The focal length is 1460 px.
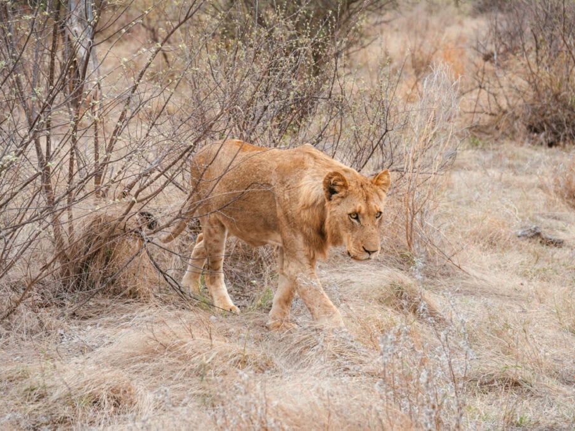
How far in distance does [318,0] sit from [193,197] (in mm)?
12029

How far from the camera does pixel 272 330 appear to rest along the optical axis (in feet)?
32.3

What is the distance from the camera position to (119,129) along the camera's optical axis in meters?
9.88

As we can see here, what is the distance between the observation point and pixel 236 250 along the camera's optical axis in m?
12.5

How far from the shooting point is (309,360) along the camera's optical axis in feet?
29.0

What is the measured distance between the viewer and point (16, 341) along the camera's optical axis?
29.9 ft

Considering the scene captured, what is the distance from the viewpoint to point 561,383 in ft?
29.0

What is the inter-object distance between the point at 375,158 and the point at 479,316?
396 centimetres

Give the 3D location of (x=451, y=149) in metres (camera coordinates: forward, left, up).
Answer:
(14.51, -1.63, 0.65)

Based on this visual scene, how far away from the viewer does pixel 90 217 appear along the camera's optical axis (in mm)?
10651

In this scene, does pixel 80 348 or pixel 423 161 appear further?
pixel 423 161

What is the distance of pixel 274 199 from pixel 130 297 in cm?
160

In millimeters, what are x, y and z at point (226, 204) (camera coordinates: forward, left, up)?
(10149, 420, 79)

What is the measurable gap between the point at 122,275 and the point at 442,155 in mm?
4488

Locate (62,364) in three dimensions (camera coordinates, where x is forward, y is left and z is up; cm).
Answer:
(823, 127, -84)

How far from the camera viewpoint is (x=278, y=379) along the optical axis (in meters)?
8.20

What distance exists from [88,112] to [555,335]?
142 inches

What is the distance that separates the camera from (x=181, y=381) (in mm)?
8095

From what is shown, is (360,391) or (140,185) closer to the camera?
(360,391)

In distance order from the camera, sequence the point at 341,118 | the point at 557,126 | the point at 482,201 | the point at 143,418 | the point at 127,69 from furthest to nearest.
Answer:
the point at 557,126
the point at 482,201
the point at 341,118
the point at 127,69
the point at 143,418

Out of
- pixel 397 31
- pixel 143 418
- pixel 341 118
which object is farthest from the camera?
pixel 397 31

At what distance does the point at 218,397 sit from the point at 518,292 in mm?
5640

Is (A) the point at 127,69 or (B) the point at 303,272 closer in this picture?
(B) the point at 303,272
